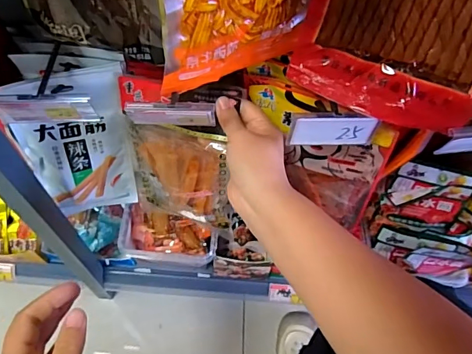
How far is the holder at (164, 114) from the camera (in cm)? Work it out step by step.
Edge pixels: (125, 113), (215, 114)
Real span ≈ 8.4 cm
Span in the image = √((215 - 125)² + (114 - 113)²) = 90 px
Focal length ≈ 420 px
Distance = focal length × real span / span in the image = 420 × 8.4 / 90 = 39.2 cm
